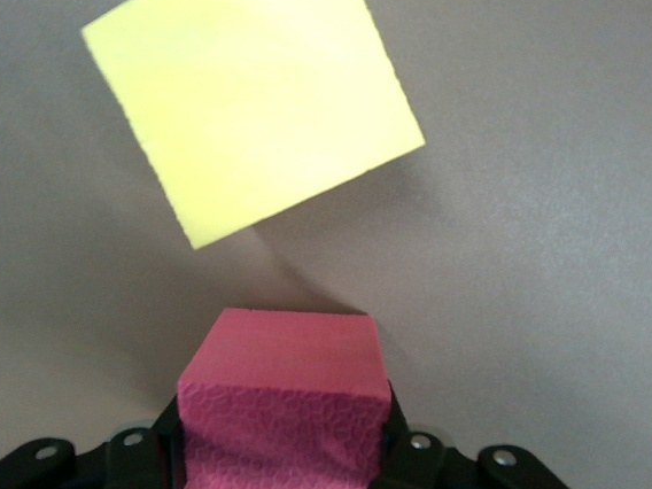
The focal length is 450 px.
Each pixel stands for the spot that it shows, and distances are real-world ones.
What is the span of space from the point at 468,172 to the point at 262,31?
97mm

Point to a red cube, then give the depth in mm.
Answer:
(286,408), 119 mm

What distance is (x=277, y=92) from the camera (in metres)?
0.105

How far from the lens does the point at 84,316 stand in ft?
0.592

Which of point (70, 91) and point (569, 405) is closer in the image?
point (70, 91)

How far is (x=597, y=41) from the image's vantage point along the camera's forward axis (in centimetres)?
15.7

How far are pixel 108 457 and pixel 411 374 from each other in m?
0.119

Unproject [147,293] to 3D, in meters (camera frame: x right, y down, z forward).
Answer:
(-0.072, 0.020, 0.178)

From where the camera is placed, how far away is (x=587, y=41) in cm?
15.7

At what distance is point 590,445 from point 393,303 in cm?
10.8

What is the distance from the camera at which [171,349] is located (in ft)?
0.601

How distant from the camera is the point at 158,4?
0.101 metres

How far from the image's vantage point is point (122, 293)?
0.178m

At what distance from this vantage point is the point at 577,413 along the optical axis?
18.8 cm

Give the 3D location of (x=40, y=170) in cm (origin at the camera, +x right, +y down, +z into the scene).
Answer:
(-11.0, -2.9, 16.8)

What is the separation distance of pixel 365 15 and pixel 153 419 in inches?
6.98

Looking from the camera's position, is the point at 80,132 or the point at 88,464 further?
the point at 80,132

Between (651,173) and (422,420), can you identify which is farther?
(422,420)
